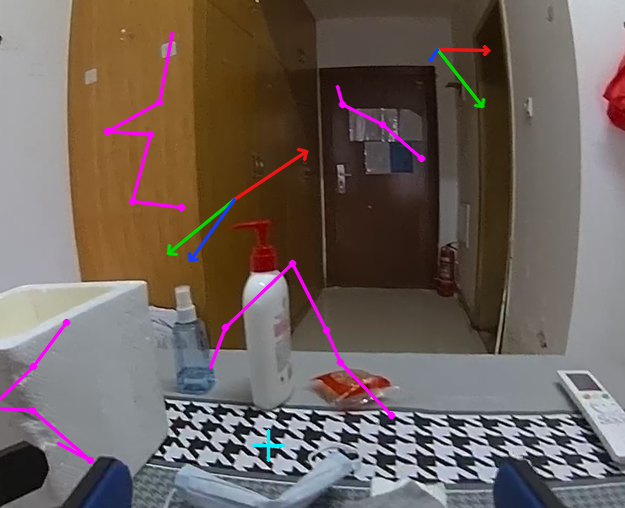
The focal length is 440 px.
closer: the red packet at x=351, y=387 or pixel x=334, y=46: The red packet at x=351, y=387
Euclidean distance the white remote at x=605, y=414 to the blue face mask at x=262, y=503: 0.35 metres
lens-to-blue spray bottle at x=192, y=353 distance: 0.49 metres
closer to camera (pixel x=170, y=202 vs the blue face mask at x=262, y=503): The blue face mask at x=262, y=503
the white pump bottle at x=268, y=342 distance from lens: 0.44 metres
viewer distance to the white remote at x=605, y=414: 0.35 metres
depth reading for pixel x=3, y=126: 1.21 metres
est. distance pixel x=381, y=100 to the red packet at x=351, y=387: 3.68 metres
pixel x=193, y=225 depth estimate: 1.53 metres
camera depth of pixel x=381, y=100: 3.74 metres
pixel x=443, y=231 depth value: 3.82 metres
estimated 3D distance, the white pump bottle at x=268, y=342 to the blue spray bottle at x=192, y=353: 0.11 metres
